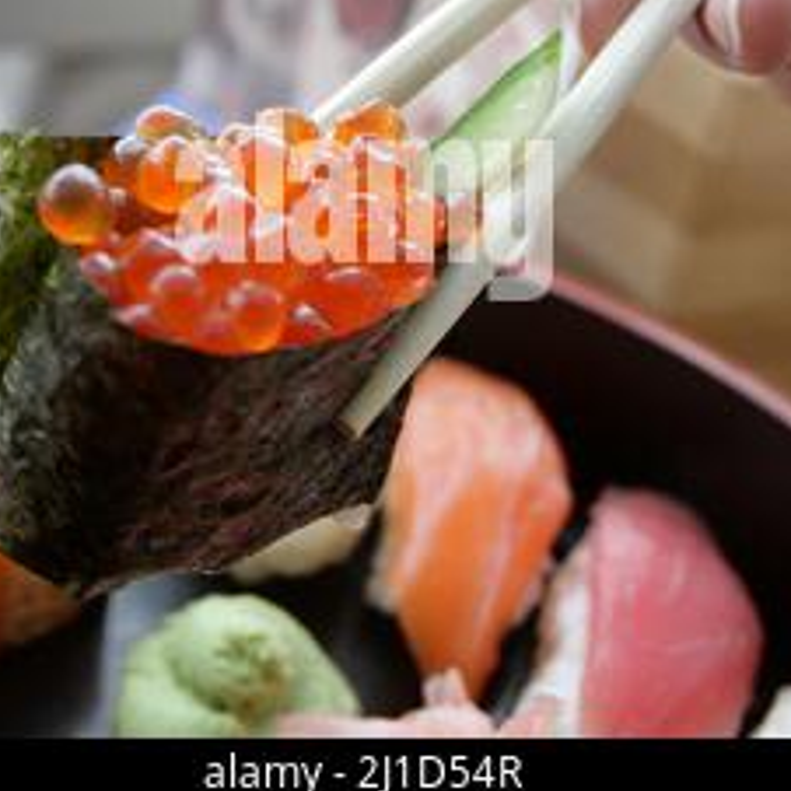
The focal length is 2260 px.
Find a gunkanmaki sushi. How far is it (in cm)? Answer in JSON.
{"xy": [204, 327], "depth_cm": 18.2}
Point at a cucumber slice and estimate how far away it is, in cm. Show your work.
Location: (502, 117)
Opposite edges: (435, 187), (558, 33)
Apparent span = √((558 - 435)² + (187 - 33)²) = 197 px
Physical span ≈ 1.9 cm
Distance = focal length × physical span / apparent span = 2260 × 1.9 / 197 = 21.8 cm
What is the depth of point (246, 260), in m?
0.183
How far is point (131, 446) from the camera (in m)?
0.189
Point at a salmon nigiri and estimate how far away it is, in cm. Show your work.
Location: (467, 519)
Opposite edges: (470, 691), (481, 372)
Apparent span = √((481 - 470)² + (691 - 372)²) = 319 px
Physical span ≈ 4.2 cm
Distance = focal length × physical span / apparent span = 2260 × 4.2 / 319 = 29.8 cm
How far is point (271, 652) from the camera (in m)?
0.264
